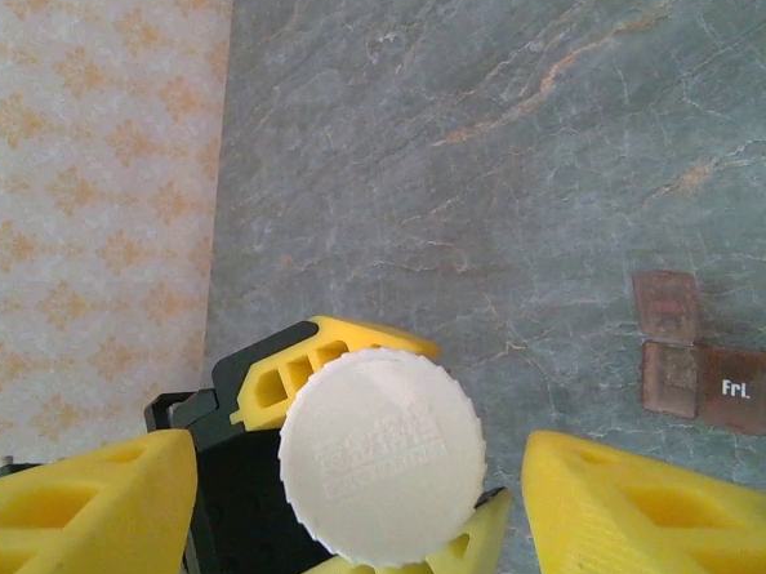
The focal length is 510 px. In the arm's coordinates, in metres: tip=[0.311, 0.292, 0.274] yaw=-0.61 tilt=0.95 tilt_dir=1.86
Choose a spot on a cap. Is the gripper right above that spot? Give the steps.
Cap: pixel (383, 446)
Going straight down, the gripper lands at: (409, 441)
Gap right in the picture ≈ -0.005 m
Gap up in the picture ≈ -0.002 m
Picture right, in the arm's axes = (cos(yaw), sin(yaw)) = (cos(-0.61), sin(-0.61)) = (0.820, -0.573)
Picture up, in the arm's axes = (-sin(yaw), cos(yaw)) = (0.573, 0.820)
Move = gap right × picture right + gap up × picture up = -0.005 × (0.820, -0.573) + (-0.002) × (0.573, 0.820) = (-0.005, 0.001) m
Target = tip + move = (0.311, 0.292) + (-0.005, 0.001) = (0.306, 0.293) m
Distance to move = √((-0.005)² + 0.001²) = 0.005 m
Lined up (within 0.02 m)? 0.005 < 0.02, so yes
